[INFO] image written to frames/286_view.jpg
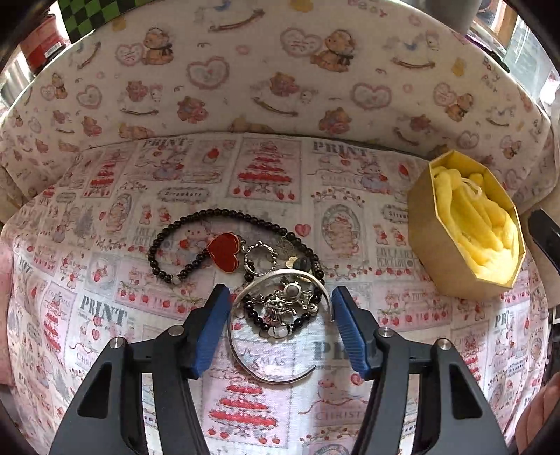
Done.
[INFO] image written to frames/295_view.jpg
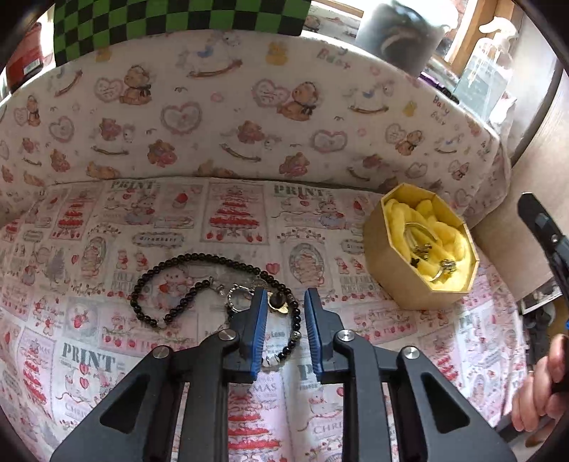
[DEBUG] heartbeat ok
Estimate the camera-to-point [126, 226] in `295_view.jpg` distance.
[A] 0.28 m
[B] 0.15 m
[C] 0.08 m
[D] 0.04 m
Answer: [B]
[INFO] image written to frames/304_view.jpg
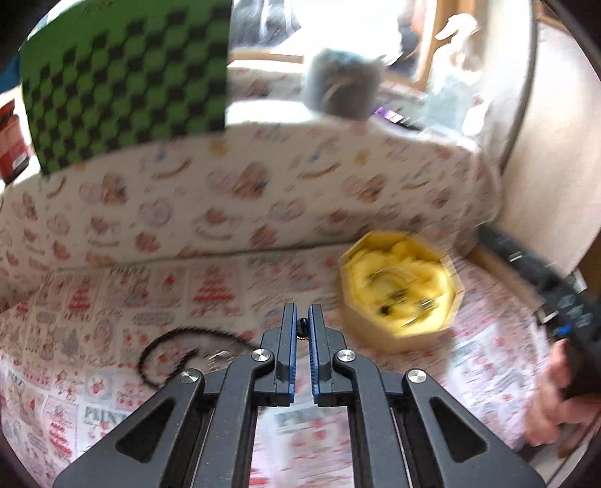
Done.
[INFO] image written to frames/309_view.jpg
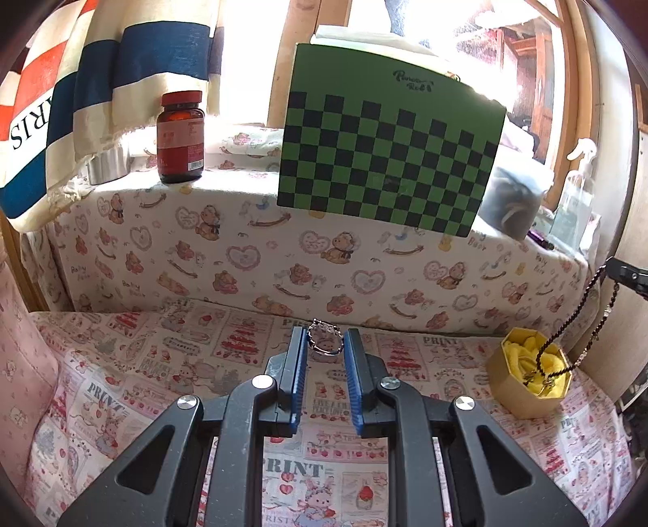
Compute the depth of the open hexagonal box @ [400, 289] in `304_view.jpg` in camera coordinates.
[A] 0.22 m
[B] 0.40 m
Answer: [A]
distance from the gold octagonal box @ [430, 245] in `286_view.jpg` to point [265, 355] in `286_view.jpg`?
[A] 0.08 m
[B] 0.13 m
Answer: [B]
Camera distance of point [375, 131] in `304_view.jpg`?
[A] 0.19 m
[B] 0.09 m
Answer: [A]
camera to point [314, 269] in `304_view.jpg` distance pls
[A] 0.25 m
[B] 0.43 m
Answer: [A]
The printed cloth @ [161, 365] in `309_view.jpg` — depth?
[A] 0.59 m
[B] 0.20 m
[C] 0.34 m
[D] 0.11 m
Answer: [B]
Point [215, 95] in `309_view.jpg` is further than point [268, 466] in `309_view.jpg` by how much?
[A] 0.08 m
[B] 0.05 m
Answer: [A]
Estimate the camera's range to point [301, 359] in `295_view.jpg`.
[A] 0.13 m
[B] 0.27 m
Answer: [A]
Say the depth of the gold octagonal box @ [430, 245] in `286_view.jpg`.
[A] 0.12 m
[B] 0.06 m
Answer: [A]
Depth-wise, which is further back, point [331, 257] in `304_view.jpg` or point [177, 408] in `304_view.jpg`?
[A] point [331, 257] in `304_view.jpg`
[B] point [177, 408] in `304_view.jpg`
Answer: [A]
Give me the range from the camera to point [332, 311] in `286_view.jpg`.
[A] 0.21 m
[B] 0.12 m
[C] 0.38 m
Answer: [B]
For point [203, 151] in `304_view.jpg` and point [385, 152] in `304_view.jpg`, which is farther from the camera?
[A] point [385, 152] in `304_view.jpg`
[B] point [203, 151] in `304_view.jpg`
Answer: [A]
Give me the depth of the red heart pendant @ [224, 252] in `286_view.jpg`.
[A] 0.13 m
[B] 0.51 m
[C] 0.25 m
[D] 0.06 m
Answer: [A]
